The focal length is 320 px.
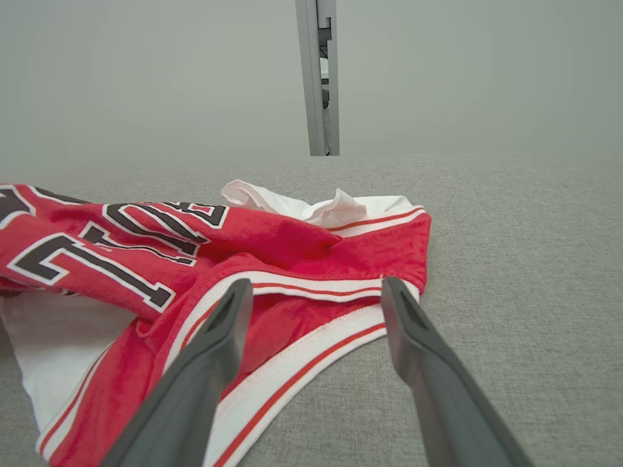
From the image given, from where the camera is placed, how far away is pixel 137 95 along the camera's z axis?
21.00 inches

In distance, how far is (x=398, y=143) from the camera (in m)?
0.55

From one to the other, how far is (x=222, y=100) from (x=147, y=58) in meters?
0.13

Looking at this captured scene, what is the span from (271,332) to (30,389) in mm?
129

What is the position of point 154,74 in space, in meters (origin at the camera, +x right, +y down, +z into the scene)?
(-0.258, -0.260, 0.511)

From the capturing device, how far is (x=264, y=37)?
46.9cm

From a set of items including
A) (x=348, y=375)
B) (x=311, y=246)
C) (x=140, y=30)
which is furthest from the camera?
(x=140, y=30)

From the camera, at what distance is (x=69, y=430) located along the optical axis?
0.14 meters

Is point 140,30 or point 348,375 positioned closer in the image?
point 348,375

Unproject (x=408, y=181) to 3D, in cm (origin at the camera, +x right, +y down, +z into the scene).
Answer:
(9.0, -4.8, 29.7)

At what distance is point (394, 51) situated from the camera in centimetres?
46.6

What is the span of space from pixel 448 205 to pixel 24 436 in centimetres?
30.1

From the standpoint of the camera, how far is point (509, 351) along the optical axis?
16.1cm

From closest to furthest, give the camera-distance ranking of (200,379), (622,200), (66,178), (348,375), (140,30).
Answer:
(200,379)
(348,375)
(622,200)
(66,178)
(140,30)

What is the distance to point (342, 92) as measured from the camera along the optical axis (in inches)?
19.95

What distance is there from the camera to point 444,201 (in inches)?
10.59

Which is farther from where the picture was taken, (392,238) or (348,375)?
(392,238)

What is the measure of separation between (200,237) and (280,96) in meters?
0.40

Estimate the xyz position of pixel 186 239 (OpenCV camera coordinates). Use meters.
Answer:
(-0.075, 0.004, 0.189)

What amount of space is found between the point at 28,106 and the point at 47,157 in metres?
0.10

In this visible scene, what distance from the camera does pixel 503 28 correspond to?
43.6cm

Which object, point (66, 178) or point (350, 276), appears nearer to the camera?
point (350, 276)

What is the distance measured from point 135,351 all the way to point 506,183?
31.6 centimetres
